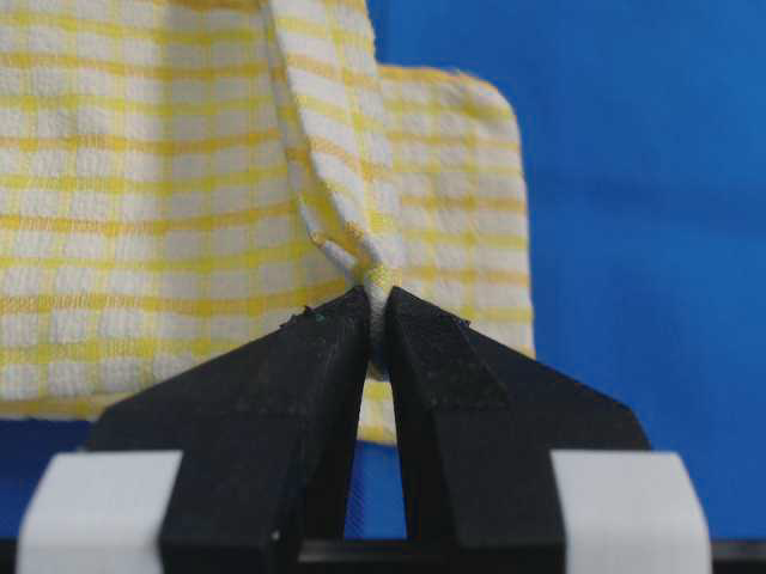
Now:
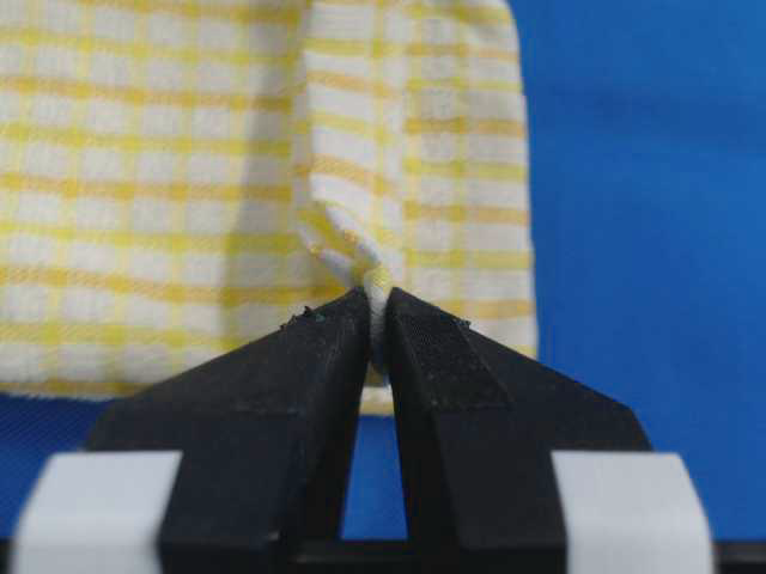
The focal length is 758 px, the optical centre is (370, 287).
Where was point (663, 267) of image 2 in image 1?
[642, 325]
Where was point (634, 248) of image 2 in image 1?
[618, 308]
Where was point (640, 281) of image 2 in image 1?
[623, 336]
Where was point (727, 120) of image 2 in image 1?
[697, 202]
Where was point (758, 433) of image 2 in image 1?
[724, 468]
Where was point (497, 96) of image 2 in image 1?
[502, 179]
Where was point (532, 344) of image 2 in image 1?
hidden
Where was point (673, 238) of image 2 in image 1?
[650, 301]
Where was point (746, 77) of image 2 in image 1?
[713, 166]
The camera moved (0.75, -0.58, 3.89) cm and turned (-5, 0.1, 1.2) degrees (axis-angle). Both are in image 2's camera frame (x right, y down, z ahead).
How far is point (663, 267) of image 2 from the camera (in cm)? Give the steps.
Same point in image 1: (642, 325)
Lens distortion: small
With the camera's turn undone = (642, 325) rotated by (5, -0.1, -1.2) degrees = (640, 253)
Shift in x = 640 − 663 = -23 px
Pixels from centre = 640 − 370 = 270 px
Depth = (focal length × move right − pixels from centre × move ahead) ÷ shift = (758 × 0.75 − 270 × 3.89) ÷ (-23) = (568.5 − 1050.3) ÷ (-23) = -481.8 ÷ (-23) = 20.9 cm
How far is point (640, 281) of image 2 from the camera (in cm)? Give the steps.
Same point in image 1: (623, 336)
Lens distortion: small
With the camera's turn undone = (623, 336) rotated by (5, -0.1, -1.2) degrees = (621, 264)
Shift in x = 621 − 640 = -19 px
Pixels from centre = 621 − 370 = 251 px
Depth = (focal length × move right − pixels from centre × move ahead) ÷ shift = (758 × 0.75 − 251 × 3.89) ÷ (-19) = (568.5 − 976.39) ÷ (-19) = -407.89 ÷ (-19) = 21.5 cm
